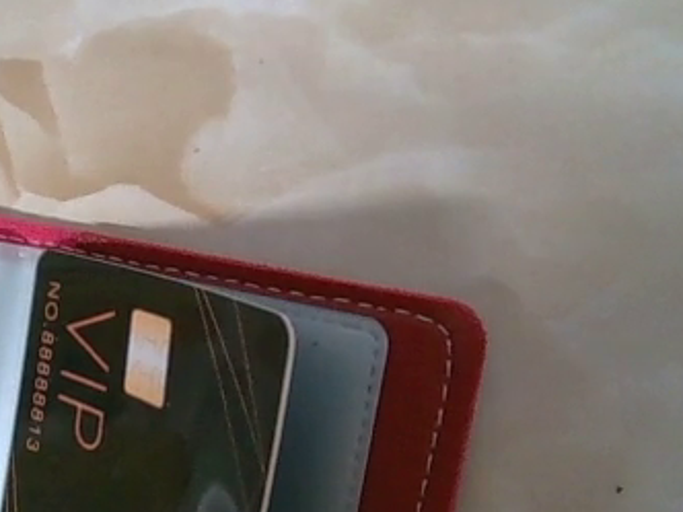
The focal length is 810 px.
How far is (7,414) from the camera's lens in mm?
108

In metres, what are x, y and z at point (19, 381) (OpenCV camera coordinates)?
(-0.045, 0.017, 0.107)

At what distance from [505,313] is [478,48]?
3.3 cm

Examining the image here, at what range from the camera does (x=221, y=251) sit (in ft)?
0.36

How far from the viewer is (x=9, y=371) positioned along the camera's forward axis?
0.355 ft

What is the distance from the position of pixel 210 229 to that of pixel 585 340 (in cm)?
5.0

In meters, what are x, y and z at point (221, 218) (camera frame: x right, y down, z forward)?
(-0.017, -0.005, 0.111)

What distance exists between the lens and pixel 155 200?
4.46 inches

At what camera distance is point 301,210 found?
108 millimetres

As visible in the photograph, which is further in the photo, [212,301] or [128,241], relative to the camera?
[128,241]

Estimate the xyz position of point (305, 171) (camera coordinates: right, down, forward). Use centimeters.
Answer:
(-0.5, -1.1, 10.9)

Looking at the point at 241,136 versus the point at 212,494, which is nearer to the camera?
the point at 212,494

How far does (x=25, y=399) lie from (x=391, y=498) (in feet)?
0.16

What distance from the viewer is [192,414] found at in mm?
91

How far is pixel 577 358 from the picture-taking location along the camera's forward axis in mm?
100

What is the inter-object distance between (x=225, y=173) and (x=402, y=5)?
0.03m

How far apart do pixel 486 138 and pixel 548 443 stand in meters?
0.04

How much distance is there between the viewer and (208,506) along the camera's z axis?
90mm

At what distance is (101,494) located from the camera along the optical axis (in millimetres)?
96
